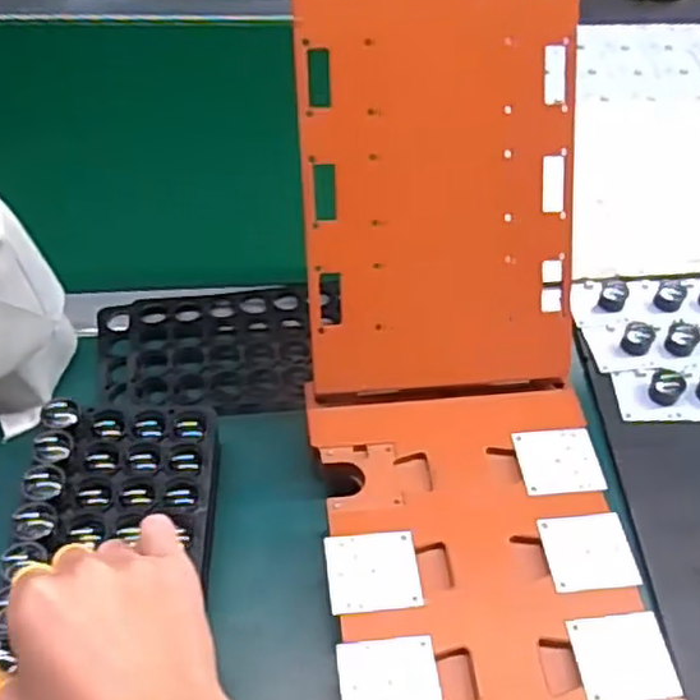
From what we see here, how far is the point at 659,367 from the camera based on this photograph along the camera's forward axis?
55.3 centimetres

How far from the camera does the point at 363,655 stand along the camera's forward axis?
1.260 feet

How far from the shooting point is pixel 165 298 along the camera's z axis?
58.3cm

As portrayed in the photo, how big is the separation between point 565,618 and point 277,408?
0.728ft

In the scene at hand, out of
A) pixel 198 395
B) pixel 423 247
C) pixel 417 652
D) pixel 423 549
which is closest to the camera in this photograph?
pixel 417 652

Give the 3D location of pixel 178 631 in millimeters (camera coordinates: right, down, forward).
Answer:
(-71, 116, 322)

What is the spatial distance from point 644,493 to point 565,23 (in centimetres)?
27.9

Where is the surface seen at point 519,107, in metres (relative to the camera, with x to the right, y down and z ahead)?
(0.097, -0.138, 0.469)

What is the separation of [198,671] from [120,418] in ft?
0.634

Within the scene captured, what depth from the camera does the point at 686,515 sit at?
483mm

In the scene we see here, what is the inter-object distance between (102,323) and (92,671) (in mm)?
311

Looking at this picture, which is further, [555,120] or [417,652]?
[555,120]

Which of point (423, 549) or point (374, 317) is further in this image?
point (374, 317)

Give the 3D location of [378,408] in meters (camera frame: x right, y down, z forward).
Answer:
(0.018, 0.036, 0.486)

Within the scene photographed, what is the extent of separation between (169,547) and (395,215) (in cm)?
22.7

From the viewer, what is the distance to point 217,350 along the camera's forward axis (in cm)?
54.8

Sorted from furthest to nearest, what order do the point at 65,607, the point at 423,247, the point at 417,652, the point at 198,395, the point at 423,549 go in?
the point at 198,395 → the point at 423,247 → the point at 423,549 → the point at 417,652 → the point at 65,607

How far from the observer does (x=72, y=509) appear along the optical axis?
17.04 inches

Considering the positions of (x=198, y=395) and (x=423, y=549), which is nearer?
(x=423, y=549)

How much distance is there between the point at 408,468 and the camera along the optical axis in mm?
464

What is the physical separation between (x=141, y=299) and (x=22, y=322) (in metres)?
0.115

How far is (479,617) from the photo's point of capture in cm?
40.1

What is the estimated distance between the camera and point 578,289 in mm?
606
